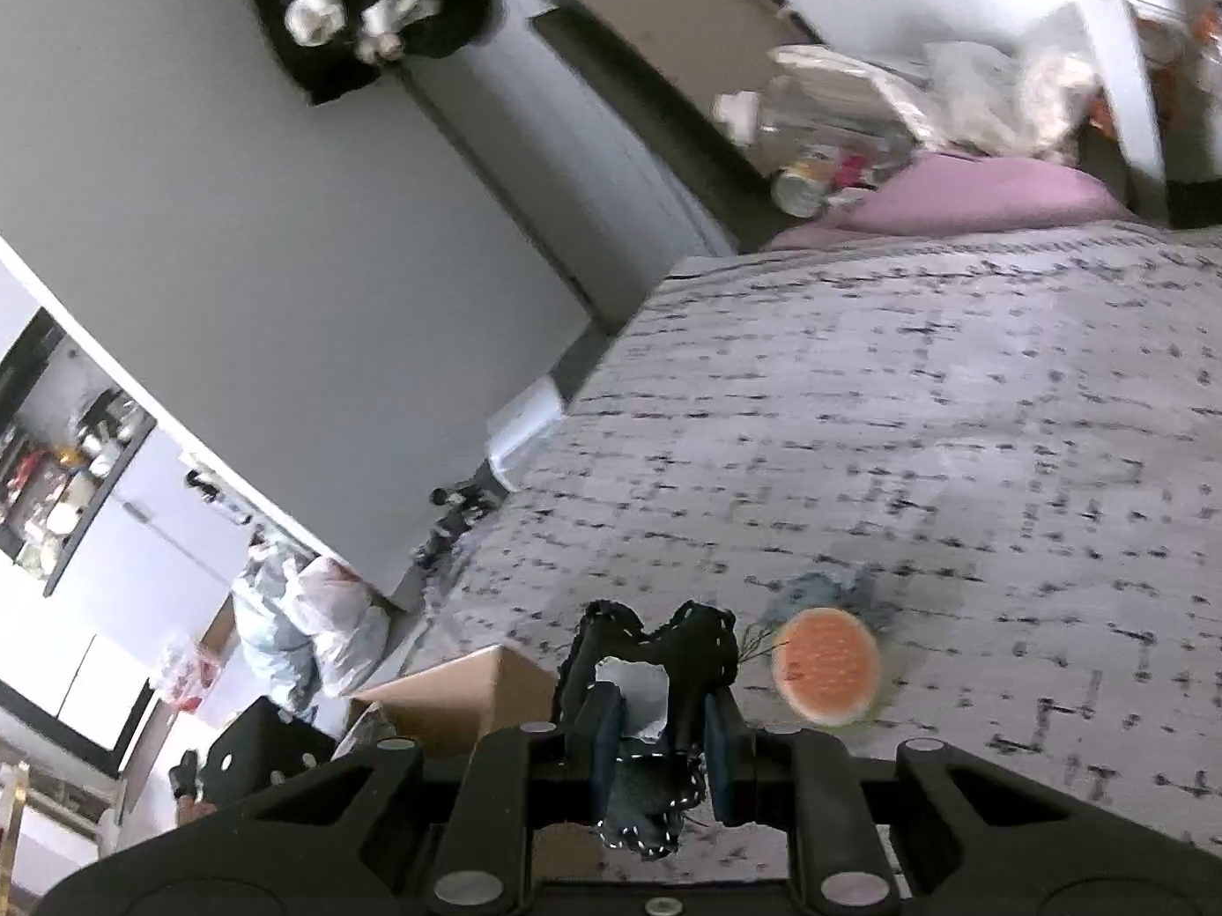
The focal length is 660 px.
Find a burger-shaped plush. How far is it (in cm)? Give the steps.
Position in the image: (828, 653)
Opposite edges: (772, 667), (881, 667)
Span in the image = 881 − 772 = 109 px
True span ≈ 5.1 cm
Distance = focal length × true span / span in the image = 660 × 5.1 / 109 = 30.9 cm
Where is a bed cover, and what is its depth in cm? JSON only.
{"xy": [1077, 446], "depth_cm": 30.1}
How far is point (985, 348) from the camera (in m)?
0.382
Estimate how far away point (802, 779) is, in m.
0.081
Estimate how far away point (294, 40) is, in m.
0.823
